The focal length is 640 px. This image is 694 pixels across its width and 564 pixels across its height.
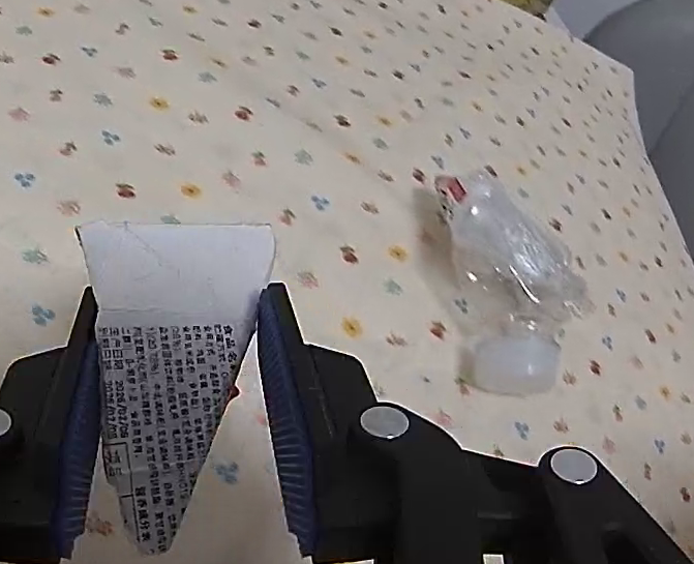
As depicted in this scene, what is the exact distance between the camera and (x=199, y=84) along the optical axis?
270mm

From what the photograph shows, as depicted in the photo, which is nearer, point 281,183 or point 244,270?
point 244,270

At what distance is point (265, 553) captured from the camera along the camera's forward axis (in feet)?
0.56

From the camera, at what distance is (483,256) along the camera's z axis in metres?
0.24

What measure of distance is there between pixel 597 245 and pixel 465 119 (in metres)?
0.10

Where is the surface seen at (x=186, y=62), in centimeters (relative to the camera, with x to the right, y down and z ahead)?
(-7.3, -10.1, 27.5)

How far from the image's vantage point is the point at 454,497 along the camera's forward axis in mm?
74

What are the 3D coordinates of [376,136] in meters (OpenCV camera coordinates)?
(0.016, -0.071, 0.309)

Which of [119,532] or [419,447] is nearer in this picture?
[419,447]

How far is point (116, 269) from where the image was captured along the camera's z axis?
0.11 metres

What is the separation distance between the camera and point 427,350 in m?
0.24

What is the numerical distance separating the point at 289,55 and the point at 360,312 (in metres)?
0.16

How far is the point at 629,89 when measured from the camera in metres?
0.52

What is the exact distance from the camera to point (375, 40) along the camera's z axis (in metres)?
0.37

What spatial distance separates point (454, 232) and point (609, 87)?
35.6cm

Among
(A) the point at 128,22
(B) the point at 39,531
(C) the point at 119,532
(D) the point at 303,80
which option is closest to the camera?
(B) the point at 39,531

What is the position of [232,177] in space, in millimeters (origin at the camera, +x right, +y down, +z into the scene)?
(-46, -42, 248)

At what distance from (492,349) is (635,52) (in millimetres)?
517

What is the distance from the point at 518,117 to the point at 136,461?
1.142 feet

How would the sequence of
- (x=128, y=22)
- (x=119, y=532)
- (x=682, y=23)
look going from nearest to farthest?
(x=119, y=532)
(x=128, y=22)
(x=682, y=23)

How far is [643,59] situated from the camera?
0.60 m

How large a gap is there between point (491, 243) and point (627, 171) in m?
0.24
